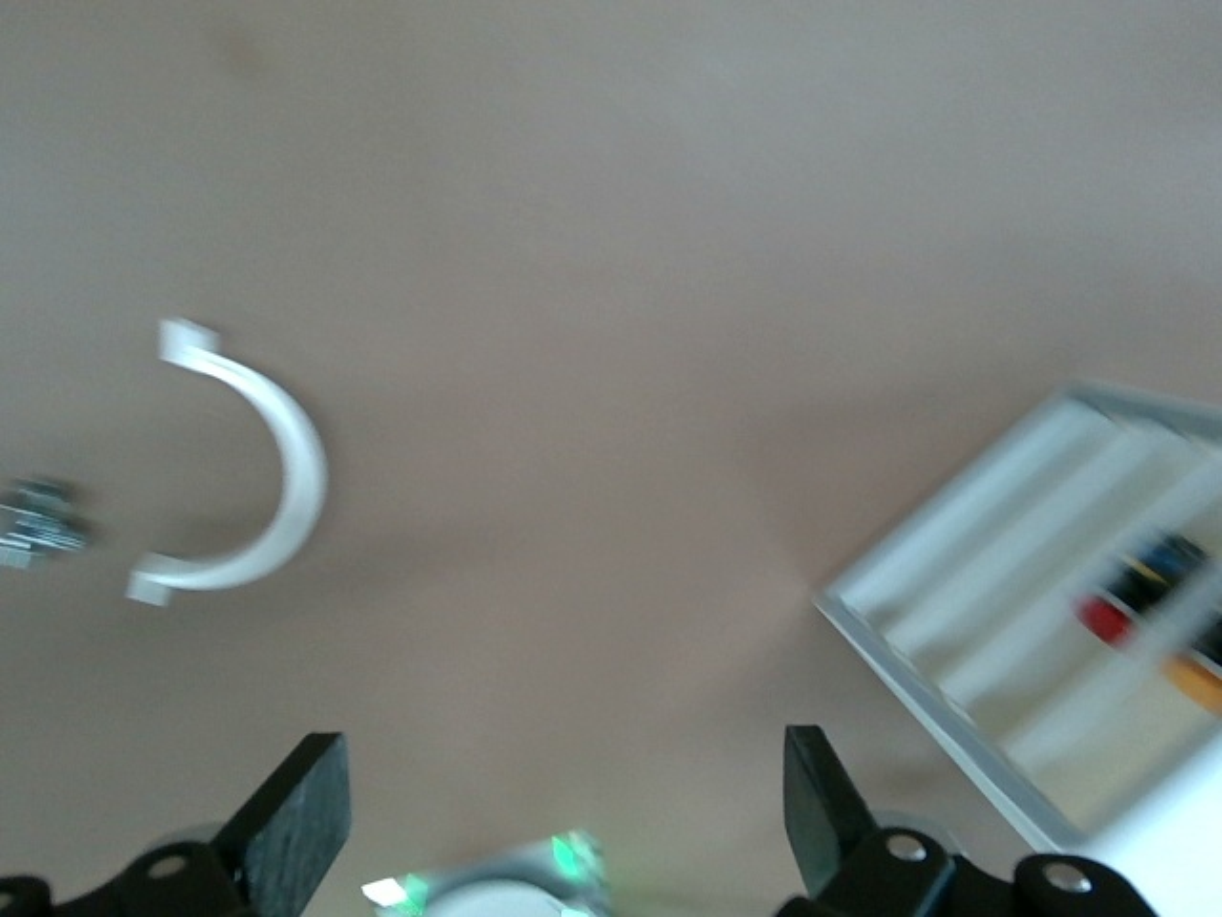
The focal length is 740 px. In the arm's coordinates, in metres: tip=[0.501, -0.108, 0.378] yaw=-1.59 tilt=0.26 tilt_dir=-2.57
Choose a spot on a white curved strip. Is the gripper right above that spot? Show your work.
White curved strip: pixel (188, 344)
Where the gripper would land: (523, 396)
Offset right in the image ≈ -0.213 m
Offset up in the image ≈ 0.047 m
Image right, in the arm's axes = (cos(yaw), sin(yaw)) = (cos(-1.59), sin(-1.59)) = (-0.019, -1.000)
Image up, in the arm's axes = (-sin(yaw), cos(yaw)) = (1.000, -0.019)
Move = offset right * image right + offset up * image up = -0.213 * (-0.019, -1.000) + 0.047 * (1.000, -0.019) = (0.051, 0.212) m
Target = tip + move = (0.501, -0.108) + (0.051, 0.212) = (0.552, 0.104) m
Distance to move = sqrt(0.051^2 + 0.212^2) = 0.218 m
Lined up (within 0.02 m)? 0.218 >= 0.02, so no
